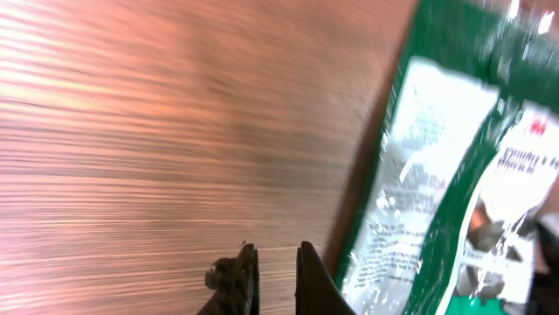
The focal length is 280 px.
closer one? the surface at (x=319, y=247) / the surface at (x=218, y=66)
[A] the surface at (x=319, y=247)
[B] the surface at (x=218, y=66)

B

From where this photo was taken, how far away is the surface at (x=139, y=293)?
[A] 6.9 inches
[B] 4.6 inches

B

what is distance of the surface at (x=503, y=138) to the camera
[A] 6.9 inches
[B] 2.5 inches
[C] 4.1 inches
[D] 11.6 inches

A

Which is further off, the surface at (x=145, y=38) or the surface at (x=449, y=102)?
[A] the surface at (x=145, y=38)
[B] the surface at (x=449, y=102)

B

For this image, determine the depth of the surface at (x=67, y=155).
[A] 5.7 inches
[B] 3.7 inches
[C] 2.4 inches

B

